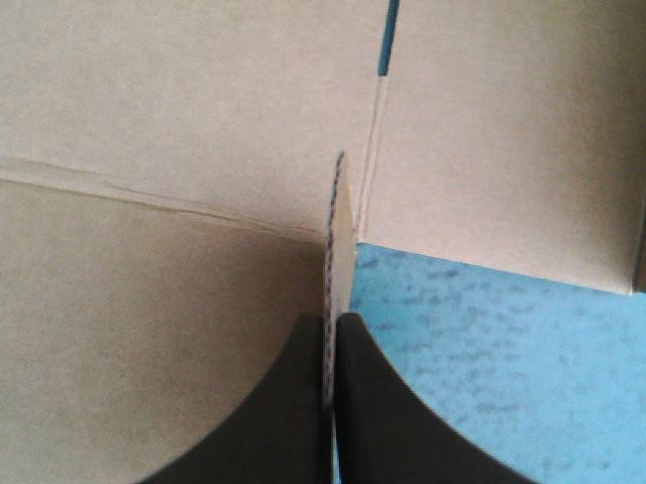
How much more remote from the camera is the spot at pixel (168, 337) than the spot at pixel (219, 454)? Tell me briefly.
102 millimeters more distance.

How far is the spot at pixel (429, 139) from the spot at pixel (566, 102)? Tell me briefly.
The distance is about 53 millimeters.

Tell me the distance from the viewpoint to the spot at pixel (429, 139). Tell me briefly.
That's 179 millimeters.

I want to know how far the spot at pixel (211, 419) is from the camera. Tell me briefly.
I'd estimate 168 millimeters.

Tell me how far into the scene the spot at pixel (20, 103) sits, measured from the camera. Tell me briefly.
The spot at pixel (20, 103) sits about 166 millimeters away.

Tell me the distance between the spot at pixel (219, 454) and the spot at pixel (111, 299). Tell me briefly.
About 115 millimeters apart.

